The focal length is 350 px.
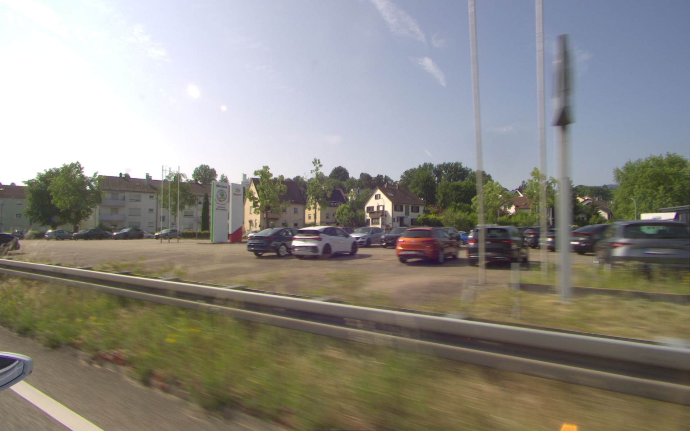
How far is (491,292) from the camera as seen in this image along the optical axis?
8.32m

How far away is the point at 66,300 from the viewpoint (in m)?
5.11

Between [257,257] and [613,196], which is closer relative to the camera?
[257,257]

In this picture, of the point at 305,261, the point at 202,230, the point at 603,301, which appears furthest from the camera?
the point at 202,230

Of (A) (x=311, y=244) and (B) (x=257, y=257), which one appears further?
(B) (x=257, y=257)

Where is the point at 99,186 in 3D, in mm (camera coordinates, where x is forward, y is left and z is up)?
(57549, 40068, 5586)

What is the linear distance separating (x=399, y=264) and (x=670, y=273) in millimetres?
8545

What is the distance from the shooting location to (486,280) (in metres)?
9.04

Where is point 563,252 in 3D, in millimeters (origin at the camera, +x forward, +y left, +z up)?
(6806, -4204, -558)

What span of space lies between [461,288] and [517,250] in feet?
13.1

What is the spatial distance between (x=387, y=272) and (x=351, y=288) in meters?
2.64

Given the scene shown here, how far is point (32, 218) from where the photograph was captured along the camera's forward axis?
254ft

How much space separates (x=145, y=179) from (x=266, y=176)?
3708 centimetres

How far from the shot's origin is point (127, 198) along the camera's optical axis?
7027 cm

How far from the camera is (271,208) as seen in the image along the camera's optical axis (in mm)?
70545

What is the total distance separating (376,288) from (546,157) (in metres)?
5.42

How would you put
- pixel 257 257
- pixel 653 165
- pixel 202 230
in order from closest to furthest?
pixel 257 257
pixel 653 165
pixel 202 230

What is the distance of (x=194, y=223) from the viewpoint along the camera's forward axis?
77163 millimetres

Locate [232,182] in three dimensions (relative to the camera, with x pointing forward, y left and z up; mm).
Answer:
(37203, 11936, 3955)

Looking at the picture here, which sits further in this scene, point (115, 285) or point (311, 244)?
point (311, 244)

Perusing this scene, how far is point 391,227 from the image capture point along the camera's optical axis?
7128cm

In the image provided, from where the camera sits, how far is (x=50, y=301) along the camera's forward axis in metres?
5.11

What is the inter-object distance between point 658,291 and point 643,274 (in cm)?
68
